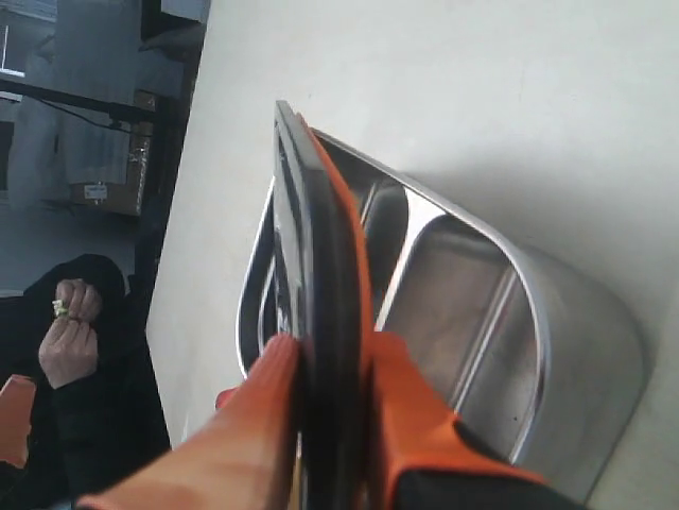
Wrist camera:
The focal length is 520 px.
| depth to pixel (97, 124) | 1.86 m. |
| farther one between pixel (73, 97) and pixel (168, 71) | Pixel (168, 71). |
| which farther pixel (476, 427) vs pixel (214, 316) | Pixel (214, 316). |
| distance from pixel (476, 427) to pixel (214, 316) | 0.43 m. |
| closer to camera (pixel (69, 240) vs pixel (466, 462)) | Pixel (466, 462). |
